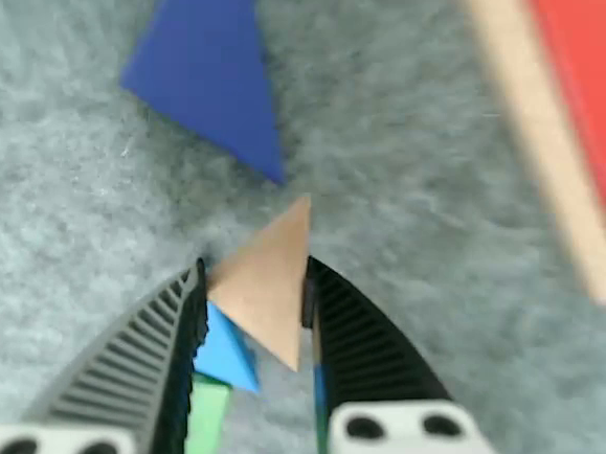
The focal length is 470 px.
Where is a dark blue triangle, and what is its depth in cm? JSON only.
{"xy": [214, 68], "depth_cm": 11.4}
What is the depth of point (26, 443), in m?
0.071
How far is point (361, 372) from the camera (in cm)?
9.1
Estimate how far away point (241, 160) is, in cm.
13.4
